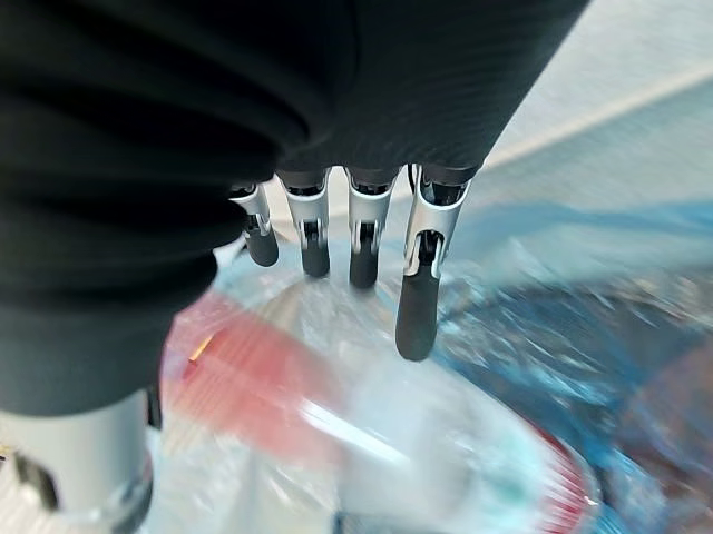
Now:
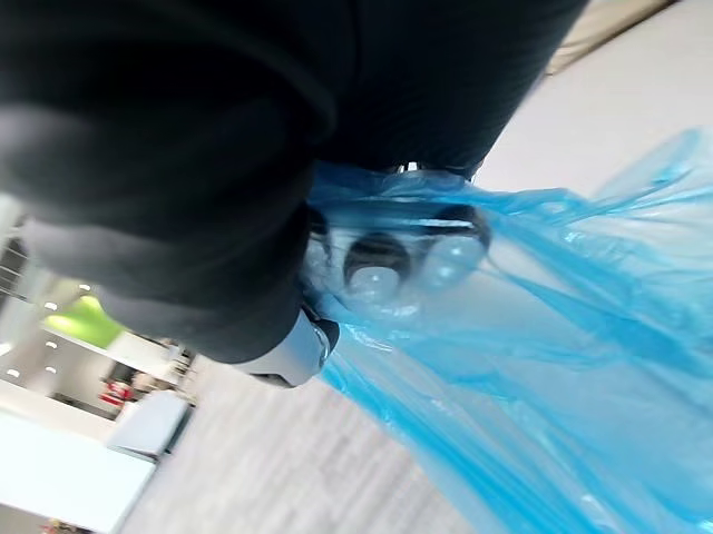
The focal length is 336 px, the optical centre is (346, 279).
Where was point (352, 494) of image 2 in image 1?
out of view
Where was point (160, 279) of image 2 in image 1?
on the gripper
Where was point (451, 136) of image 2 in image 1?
on the gripper
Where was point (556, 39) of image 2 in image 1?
on the gripper
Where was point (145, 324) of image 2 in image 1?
moved
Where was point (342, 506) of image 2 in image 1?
out of view
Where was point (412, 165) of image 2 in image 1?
moved
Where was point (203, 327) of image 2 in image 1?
on the gripper
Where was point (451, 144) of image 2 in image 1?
on the gripper
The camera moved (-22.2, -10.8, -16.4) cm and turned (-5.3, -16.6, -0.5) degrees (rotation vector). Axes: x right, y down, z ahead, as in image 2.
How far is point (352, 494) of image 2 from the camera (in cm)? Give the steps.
Match in image 1: out of view, so can't triangulate
Depth ≈ 97.7 cm
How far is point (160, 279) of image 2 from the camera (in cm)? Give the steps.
Match in image 1: it moves with the camera, so can't triangulate
Depth ≈ 5.7 cm
